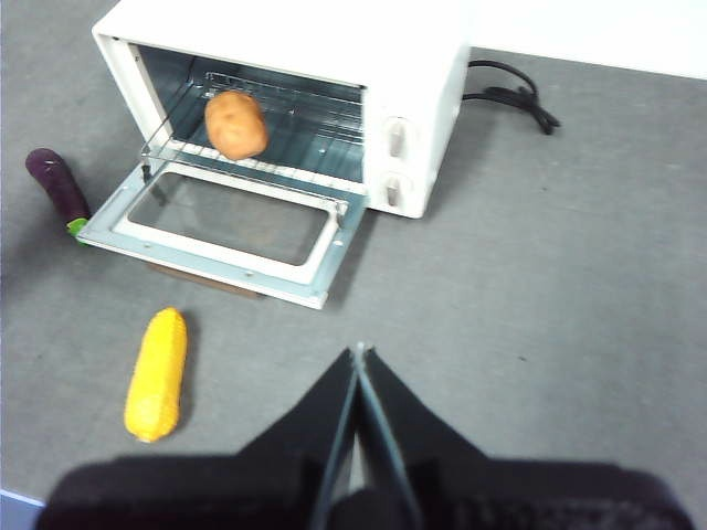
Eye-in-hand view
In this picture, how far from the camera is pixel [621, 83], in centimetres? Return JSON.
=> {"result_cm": 77.1}
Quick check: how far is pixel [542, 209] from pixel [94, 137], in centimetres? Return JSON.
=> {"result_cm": 61.9}
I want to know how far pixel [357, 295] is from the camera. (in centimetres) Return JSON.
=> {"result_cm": 56.6}
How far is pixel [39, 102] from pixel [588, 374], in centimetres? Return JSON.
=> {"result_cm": 83.1}
